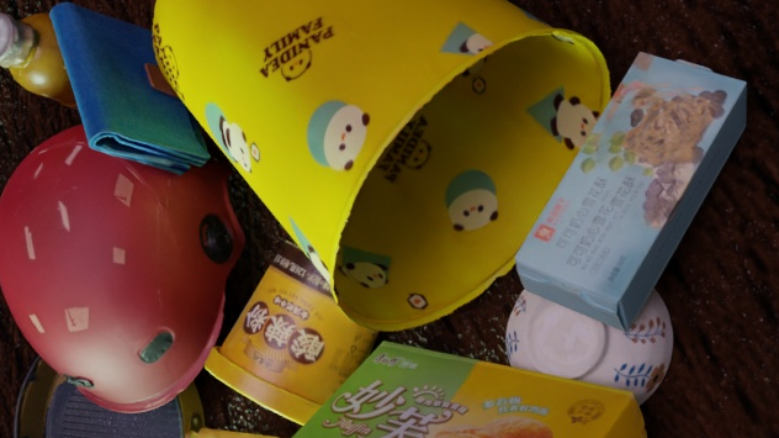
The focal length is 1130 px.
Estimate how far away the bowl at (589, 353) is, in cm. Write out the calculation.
Opposite edges: (512, 309), (672, 355)
True size: about 11.3 cm
Size in the image = sqrt((672 - 512)^2 + (355 - 309)^2) = 166 px
Depth = focal length * true size / size in the image = 1130 * 11.3 / 166 = 76.9 cm
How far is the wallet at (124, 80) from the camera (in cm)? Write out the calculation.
Opposite edges: (75, 4), (159, 169)
True size: about 14.1 cm
Size in the image = sqrt((159 - 75)^2 + (169 - 4)^2) = 185 px
Depth = focal length * true size / size in the image = 1130 * 14.1 / 185 = 86.1 cm
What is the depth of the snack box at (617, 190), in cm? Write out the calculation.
Opposite edges: (700, 65), (563, 306)
True size: about 17.8 cm
Size in the image = sqrt((700 - 563)^2 + (306 - 65)^2) = 277 px
Depth = focal length * true size / size in the image = 1130 * 17.8 / 277 = 72.6 cm
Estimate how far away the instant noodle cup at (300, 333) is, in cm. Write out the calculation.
Opposite edges: (311, 263), (230, 388)
True size: about 11.3 cm
Size in the image = sqrt((311 - 230)^2 + (388 - 263)^2) = 149 px
Depth = focal length * true size / size in the image = 1130 * 11.3 / 149 = 85.7 cm
